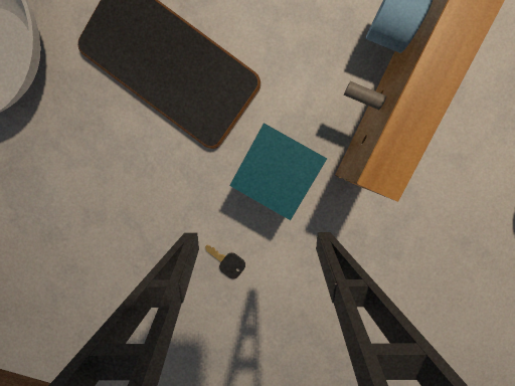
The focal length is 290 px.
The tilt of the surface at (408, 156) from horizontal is 0 deg.
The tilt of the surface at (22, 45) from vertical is 90 deg.
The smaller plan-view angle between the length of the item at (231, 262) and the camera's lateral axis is 37 deg.
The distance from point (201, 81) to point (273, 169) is 0.10 m.
